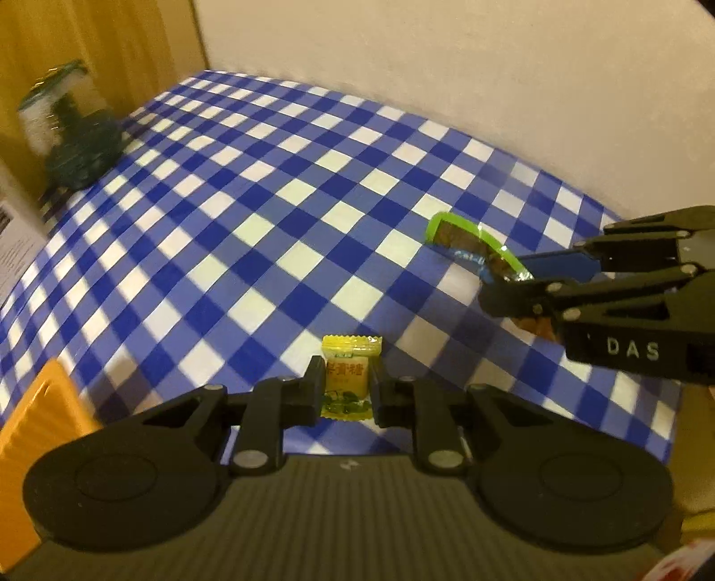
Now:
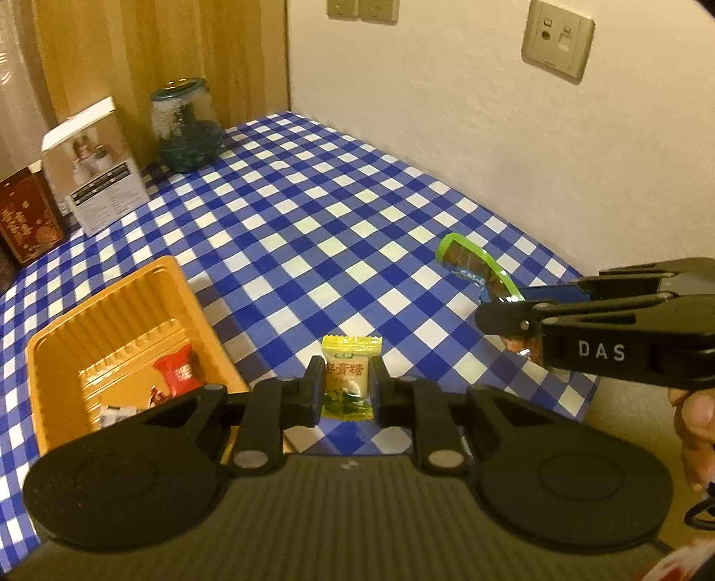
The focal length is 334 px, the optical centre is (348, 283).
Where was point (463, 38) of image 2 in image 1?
out of view
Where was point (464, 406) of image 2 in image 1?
on the gripper
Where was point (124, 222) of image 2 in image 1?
[25, 283]
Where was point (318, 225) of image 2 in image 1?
[271, 225]
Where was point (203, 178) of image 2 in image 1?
[105, 189]
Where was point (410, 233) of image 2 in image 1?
[414, 208]
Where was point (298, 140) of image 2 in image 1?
[223, 102]
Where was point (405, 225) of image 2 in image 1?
[403, 196]
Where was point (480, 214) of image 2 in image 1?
[500, 161]
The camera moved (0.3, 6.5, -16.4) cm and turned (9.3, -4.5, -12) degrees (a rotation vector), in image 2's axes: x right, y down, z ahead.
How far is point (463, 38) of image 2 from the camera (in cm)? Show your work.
Match in image 1: out of view, so can't triangulate
Estimated depth ≈ 35.3 cm
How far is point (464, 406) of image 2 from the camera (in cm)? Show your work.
Match in image 1: it moves with the camera, so can't triangulate
Estimated depth ≈ 9.0 cm
